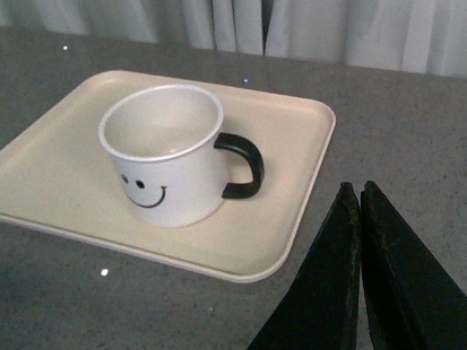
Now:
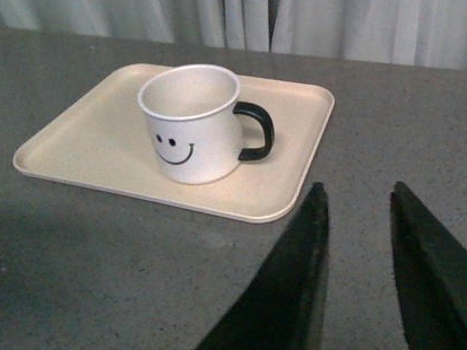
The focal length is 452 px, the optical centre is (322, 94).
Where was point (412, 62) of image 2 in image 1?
[424, 70]
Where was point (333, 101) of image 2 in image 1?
[333, 119]
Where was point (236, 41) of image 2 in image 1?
[226, 42]
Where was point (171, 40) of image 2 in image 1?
[153, 39]
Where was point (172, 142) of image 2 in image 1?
[140, 185]
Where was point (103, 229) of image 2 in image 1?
[58, 288]
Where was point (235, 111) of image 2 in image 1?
[217, 145]
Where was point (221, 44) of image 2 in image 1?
[209, 45]
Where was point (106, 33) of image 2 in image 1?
[82, 30]
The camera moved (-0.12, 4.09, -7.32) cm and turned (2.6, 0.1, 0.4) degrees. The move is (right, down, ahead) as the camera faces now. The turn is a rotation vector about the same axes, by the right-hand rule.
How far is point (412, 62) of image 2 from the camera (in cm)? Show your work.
In image 1: (424, 70)
Lens distortion: small
With the camera's turn undone = (424, 70) rotated by (-2.6, -0.1, -0.4) degrees = (423, 90)
Parallax in y = 90 - 62 = 28 px
Pixels from centre = 90 - 94 = -4 px
Depth = (focal length * move down - pixels from centre * move ahead) / parallax = (452 * 4.09 - (-4) * (-7.32)) / 28 = (1848.68 - 29.28) / 28 = 1819.4 / 28 = 65.0 cm
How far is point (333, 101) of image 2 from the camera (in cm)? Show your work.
In image 1: (333, 119)
Lens distortion: small
With the camera's turn undone = (333, 119) rotated by (-2.6, -0.1, -0.4) degrees = (332, 140)
Parallax in y = 140 - 101 = 39 px
Pixels from centre = 140 - 94 = 46 px
Depth = (focal length * move down - pixels from centre * move ahead) / parallax = (452 * 4.09 - 46 * (-7.32)) / 39 = (1848.68 - (-336.72)) / 39 = 2185.4 / 39 = 56.0 cm
